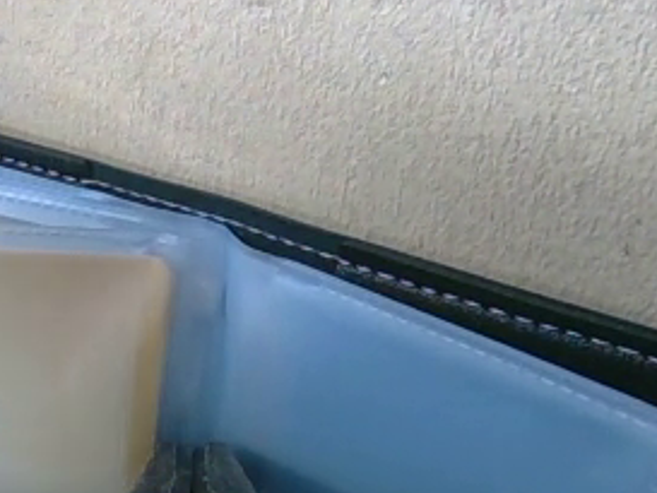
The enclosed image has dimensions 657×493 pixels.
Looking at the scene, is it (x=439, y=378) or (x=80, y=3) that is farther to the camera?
(x=80, y=3)

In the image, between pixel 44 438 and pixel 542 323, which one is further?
pixel 44 438

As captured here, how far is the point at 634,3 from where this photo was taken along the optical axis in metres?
0.108

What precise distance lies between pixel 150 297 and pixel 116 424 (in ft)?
0.073

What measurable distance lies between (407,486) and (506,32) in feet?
0.187

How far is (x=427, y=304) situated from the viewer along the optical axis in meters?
0.120

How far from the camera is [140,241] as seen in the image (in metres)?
0.133

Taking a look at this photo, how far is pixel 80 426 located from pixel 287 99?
58 mm

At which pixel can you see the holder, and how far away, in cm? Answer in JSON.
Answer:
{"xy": [451, 460], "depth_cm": 11.9}

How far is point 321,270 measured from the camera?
0.421 ft

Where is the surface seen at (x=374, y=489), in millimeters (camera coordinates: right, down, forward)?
(6, 33, 127)

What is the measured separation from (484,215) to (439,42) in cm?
2.1

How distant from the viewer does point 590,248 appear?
0.380 ft

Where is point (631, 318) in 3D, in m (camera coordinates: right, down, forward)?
(0.035, 0.009, 0.115)

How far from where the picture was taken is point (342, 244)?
128mm

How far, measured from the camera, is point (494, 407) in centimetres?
11.5

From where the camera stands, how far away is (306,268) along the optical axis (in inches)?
5.08
